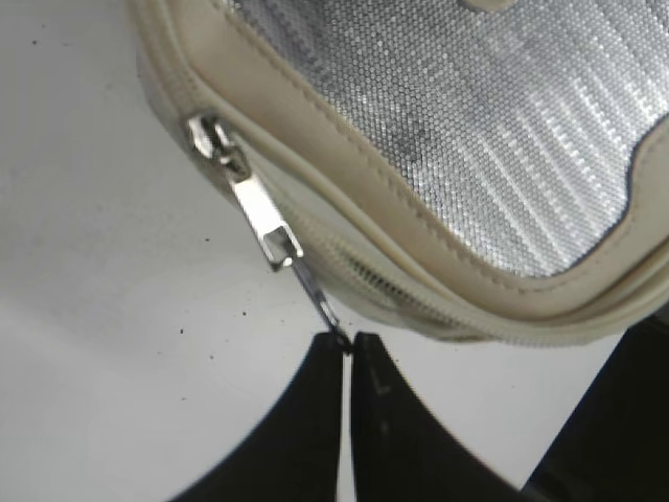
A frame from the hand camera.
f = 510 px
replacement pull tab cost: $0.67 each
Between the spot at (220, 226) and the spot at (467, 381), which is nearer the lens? the spot at (220, 226)
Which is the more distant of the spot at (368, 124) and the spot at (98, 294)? the spot at (98, 294)
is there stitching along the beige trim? yes, it's stitched
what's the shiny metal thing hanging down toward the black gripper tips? a zipper pull
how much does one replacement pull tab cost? one replacement pull tab costs $0.67.
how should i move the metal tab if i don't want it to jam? pull gently along the track
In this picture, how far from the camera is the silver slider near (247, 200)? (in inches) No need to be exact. 4 inches
